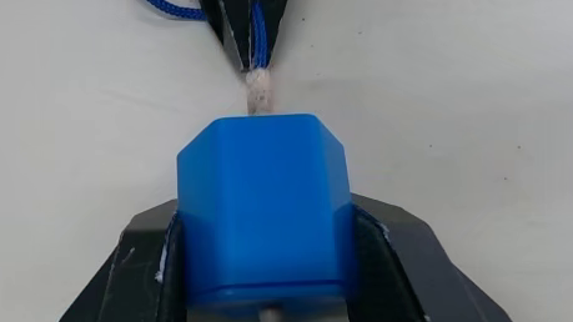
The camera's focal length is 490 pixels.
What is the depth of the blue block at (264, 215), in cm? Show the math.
Physical size ≈ 3.1 cm
Edges: (259, 116), (270, 303)
Size in pixels = √((270 - 259)² + (303 - 116)²) = 187 px
Depth = focal length × physical size / size in pixels = 490 × 3.1 / 187 = 8.1 cm
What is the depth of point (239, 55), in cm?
10.7
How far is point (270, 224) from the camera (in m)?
0.08
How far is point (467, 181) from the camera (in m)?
0.10
